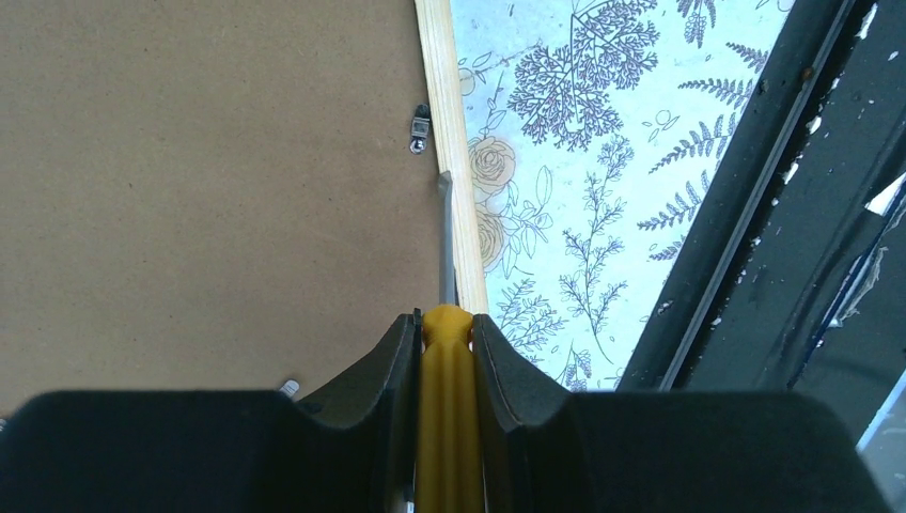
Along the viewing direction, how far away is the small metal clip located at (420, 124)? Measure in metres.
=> 0.219 metres
